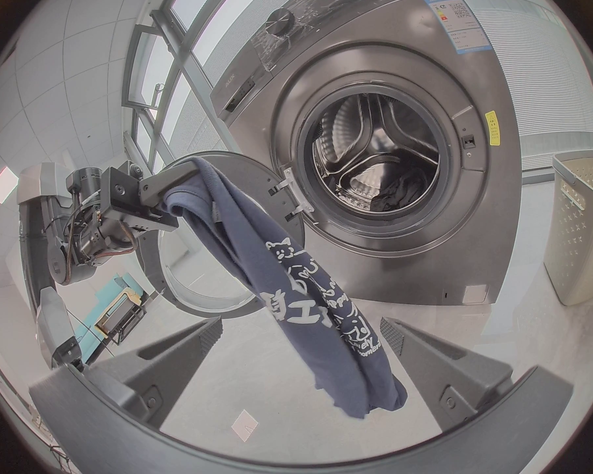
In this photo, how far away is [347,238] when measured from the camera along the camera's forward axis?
451mm

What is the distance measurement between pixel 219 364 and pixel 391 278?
2.655 ft

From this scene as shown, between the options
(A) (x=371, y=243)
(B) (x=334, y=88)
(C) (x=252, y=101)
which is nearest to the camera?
(B) (x=334, y=88)

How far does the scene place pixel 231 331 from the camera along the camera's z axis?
0.797 meters

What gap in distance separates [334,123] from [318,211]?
35.9 cm

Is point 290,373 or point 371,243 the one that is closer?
point 371,243

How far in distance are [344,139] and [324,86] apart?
338 mm

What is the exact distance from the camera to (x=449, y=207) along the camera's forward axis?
25.5 cm

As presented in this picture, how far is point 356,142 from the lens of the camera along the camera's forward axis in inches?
20.62

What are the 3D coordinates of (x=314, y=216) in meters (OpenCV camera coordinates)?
(0.050, -0.058, 0.467)

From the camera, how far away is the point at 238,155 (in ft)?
1.158

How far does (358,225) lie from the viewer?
404 millimetres

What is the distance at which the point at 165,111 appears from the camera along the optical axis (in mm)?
1479

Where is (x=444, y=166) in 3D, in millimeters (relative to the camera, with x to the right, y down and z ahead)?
(253, -120, 220)

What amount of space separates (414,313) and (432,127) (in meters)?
0.511

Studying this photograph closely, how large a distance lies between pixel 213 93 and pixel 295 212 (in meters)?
0.401

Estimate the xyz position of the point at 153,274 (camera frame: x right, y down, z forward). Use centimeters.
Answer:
(-37.1, 9.9, 35.8)

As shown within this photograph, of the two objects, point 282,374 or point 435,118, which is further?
point 282,374

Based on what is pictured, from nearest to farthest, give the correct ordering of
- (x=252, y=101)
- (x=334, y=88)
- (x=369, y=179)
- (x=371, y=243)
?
(x=334, y=88), (x=252, y=101), (x=371, y=243), (x=369, y=179)

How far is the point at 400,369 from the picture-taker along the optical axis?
344mm

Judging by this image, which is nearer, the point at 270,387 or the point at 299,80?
the point at 299,80

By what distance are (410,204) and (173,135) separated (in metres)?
2.670

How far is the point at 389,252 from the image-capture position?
1.297 ft
